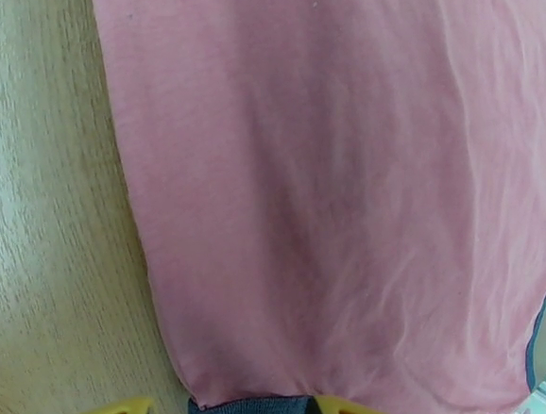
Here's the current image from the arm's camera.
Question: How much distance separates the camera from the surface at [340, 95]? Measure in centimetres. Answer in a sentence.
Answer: The depth of the surface at [340, 95] is 17.2 cm.

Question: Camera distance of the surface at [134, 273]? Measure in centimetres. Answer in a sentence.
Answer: The z-distance from the camera to the surface at [134, 273] is 15.1 cm.

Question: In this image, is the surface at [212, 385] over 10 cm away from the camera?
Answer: yes

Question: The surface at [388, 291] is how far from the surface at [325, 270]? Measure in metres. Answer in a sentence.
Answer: The segment joining the surface at [325, 270] and the surface at [388, 291] has a length of 0.053 m.

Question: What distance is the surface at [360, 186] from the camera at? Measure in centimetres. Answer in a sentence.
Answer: Seen from the camera, the surface at [360, 186] lies at a depth of 19.0 cm.

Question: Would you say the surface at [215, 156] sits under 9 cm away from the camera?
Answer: no

